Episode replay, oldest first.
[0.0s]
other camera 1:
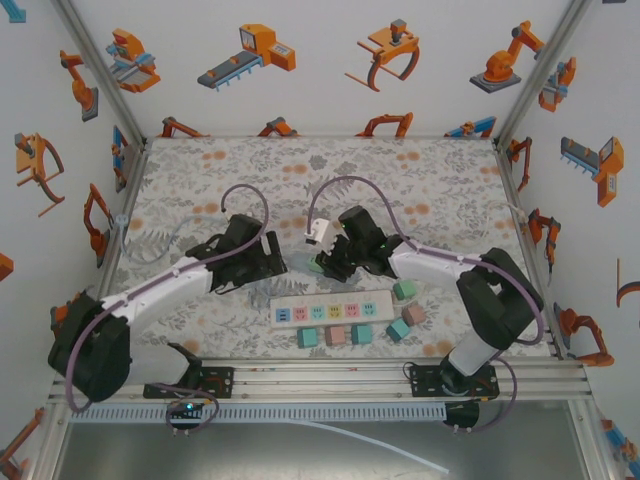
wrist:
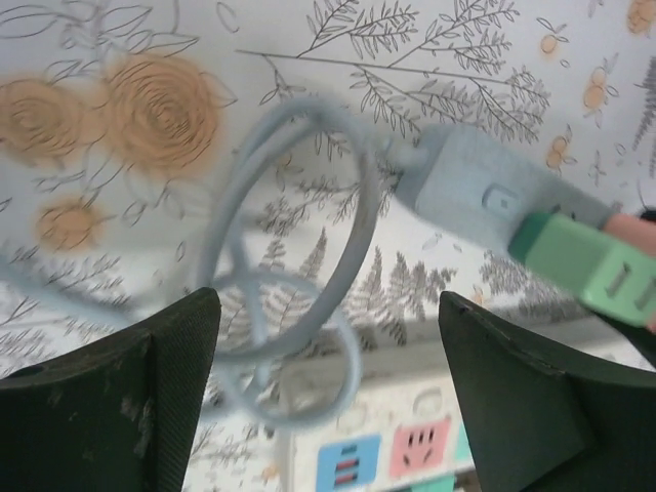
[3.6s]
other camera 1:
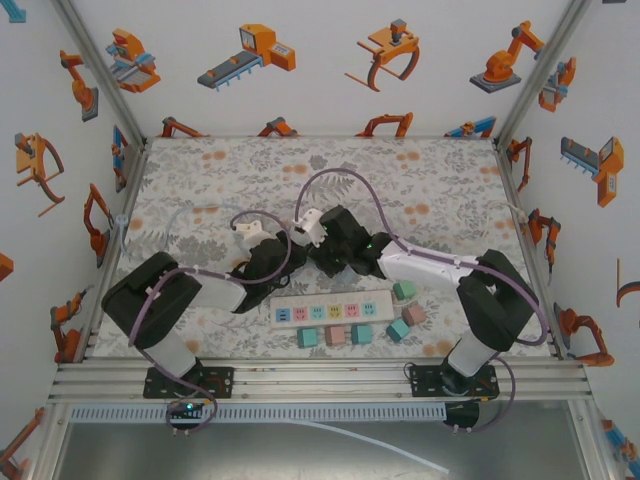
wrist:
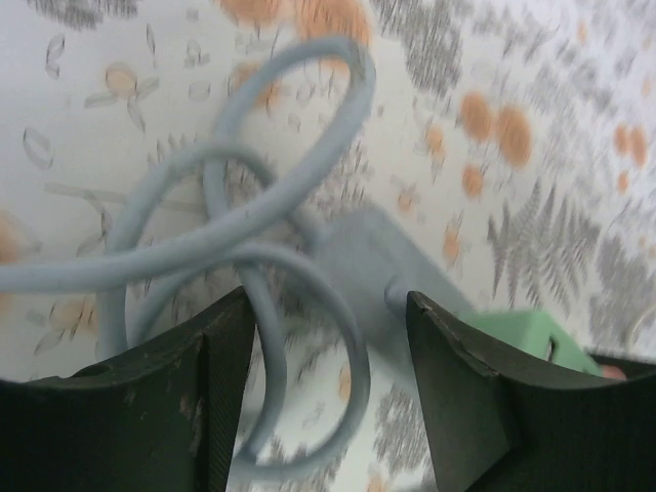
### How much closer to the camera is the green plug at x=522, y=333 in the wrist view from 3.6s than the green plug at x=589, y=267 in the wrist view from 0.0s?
2.9 cm

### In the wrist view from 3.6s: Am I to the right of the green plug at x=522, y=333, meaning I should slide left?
no

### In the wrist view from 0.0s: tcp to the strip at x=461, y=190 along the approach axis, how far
4.8 cm

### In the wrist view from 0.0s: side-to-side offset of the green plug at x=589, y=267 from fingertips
9.7 cm right

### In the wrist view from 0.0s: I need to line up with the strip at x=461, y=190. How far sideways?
5.7 cm right

